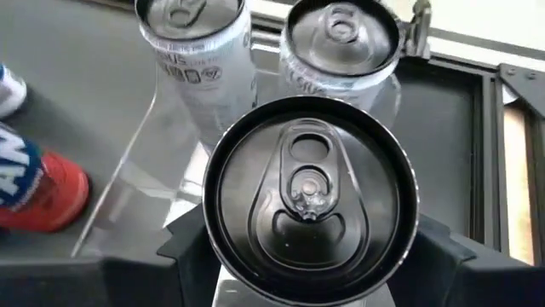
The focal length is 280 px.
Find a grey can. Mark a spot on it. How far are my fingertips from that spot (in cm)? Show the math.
Where the fingertips would meet: pixel (298, 202), depth ~ 10.9 cm
Grey can: pixel (196, 30), depth ~ 13.3 cm
Forward = object depth - fingertip depth = 13.3 - 10.9 = 2.4 cm
Right of the fingertips ~ -4.7 cm
Down from the fingertips ~ -7.9 cm
Distance = sqrt(forward**2 + right**2 + down**2) = sqrt(2.4**2 + (-4.7)**2 + (-7.9)**2) = 9.5 cm
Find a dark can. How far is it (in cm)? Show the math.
Location: (311, 191)
Opposite edges: (203, 201), (418, 201)
Span in pixels = 418 - 203 = 215 px
True span ~ 5.6 cm
Distance from the camera = focal length * true span / span in pixels = 280 * 5.6 / 215 = 7.3 cm
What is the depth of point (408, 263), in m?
0.08
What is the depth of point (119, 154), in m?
0.28
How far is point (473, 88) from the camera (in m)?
0.30
